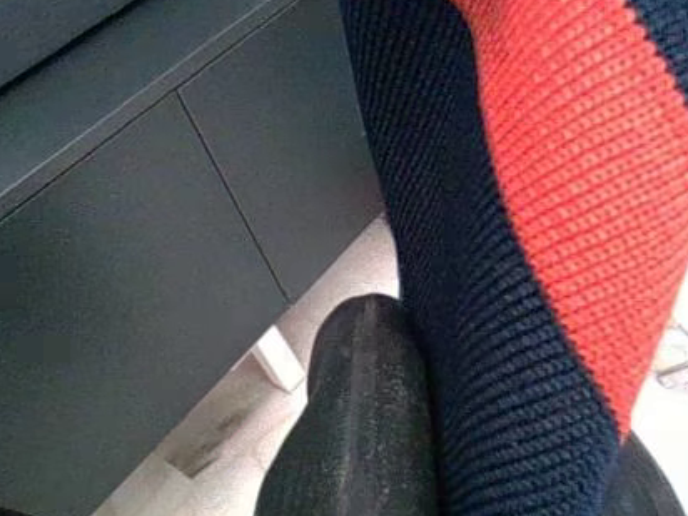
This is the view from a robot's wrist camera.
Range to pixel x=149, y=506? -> about 89.2 cm
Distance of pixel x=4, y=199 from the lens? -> about 54.9 cm
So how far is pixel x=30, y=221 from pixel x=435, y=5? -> about 56.6 cm
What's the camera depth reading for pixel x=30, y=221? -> about 56.7 cm
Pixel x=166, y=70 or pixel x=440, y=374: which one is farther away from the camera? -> pixel x=166, y=70
